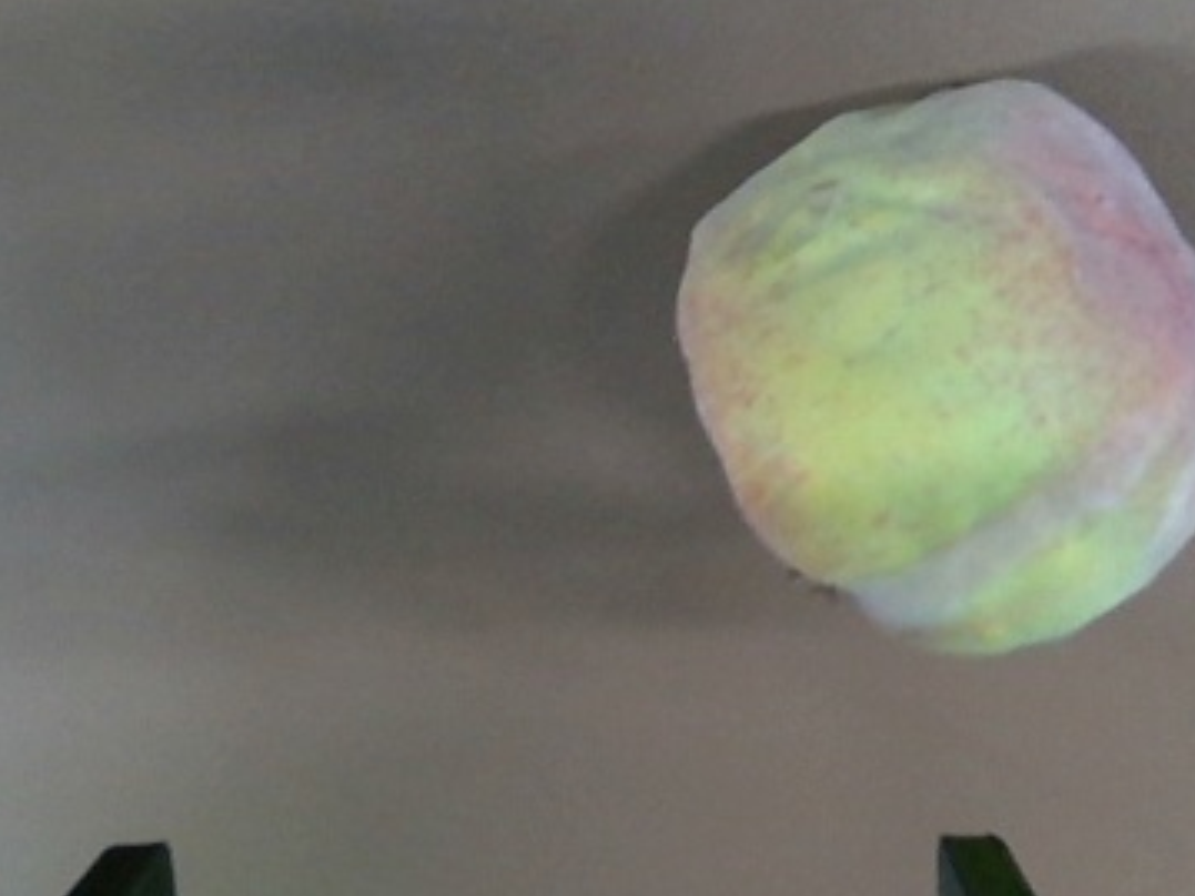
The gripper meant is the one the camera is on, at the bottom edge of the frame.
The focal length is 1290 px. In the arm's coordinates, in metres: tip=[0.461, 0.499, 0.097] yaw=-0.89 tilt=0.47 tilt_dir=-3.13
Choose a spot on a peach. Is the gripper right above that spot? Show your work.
Peach: at (970, 368)
Going straight down, the gripper lands at: (732, 484)
Error right in the picture ≈ 0.042 m
Error up in the picture ≈ 0.061 m
Picture right, in the arm's axes = (cos(yaw), sin(yaw)) = (cos(-0.89), sin(-0.89)) = (0.629, -0.777)
Picture up, in the arm's axes = (-sin(yaw), cos(yaw)) = (0.777, 0.629)
Move = error right · picture right + error up · picture up = 0.042 · (0.629, -0.777) + 0.061 · (0.777, 0.629) = (0.074, 0.006) m
Goal = tip + move = (0.461, 0.499) + (0.074, 0.006) = (0.535, 0.505) m
Length of the move = √(0.074² + 0.006²) = 0.074 m
Lined up (within 0.02 m)? 0.074 ≥ 0.02, so no
